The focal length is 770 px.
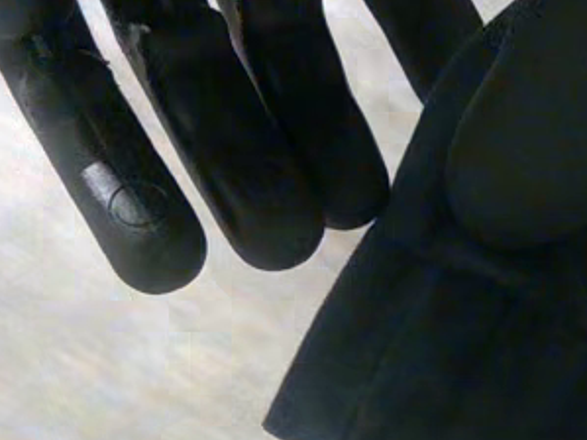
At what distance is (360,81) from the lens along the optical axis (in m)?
0.778

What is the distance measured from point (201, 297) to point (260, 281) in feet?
0.185

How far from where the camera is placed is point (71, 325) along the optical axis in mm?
715

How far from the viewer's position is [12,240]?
0.731 metres

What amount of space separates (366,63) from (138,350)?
1.171 feet

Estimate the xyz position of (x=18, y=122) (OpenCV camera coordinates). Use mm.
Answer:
(-257, -90, 756)

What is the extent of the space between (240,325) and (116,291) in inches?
4.62

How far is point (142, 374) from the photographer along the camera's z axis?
0.706 metres

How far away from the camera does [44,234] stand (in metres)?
0.734

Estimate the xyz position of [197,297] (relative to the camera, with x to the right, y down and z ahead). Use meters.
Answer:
(-0.088, 0.073, 0.724)

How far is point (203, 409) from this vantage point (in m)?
0.698

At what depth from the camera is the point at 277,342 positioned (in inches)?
28.12

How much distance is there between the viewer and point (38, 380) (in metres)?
0.702

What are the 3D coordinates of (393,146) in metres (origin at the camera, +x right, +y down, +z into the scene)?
(0.099, -0.072, 0.762)

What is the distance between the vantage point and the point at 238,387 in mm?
704
